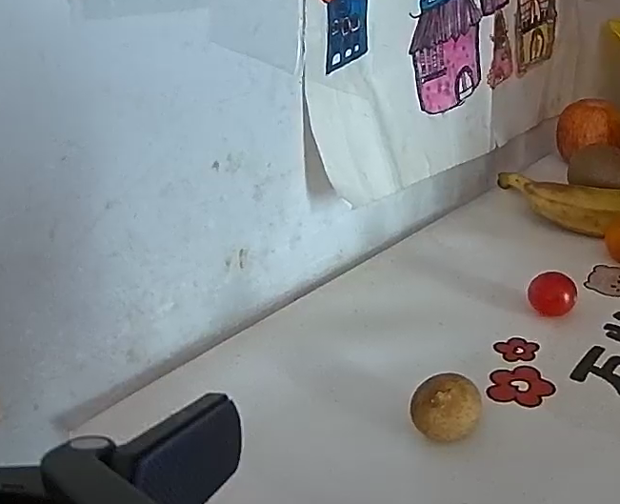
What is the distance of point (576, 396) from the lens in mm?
303

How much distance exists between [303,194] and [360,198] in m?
0.032

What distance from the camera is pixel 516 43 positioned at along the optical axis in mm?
525

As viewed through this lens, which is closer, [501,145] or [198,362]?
[198,362]

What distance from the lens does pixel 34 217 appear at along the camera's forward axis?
271 millimetres

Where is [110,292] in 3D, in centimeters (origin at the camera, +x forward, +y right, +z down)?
(30.9, -9.1, 1.8)

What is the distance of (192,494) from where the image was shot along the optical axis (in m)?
0.121

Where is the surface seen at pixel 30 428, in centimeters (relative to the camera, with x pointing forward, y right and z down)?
(28.9, -12.6, 7.6)

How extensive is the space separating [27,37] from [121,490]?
0.692 ft

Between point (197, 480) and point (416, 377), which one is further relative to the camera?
point (416, 377)

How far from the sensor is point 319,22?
36.3 centimetres

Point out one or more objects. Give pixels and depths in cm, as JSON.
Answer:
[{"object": "little brown round fruit", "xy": [446, 408], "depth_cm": 27.5}]

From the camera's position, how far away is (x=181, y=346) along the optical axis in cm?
35.0

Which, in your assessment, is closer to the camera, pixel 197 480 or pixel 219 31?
pixel 197 480

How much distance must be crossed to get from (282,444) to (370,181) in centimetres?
16.7

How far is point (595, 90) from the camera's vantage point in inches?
26.72

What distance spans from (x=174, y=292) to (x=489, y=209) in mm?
259

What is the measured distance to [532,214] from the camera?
19.27 inches
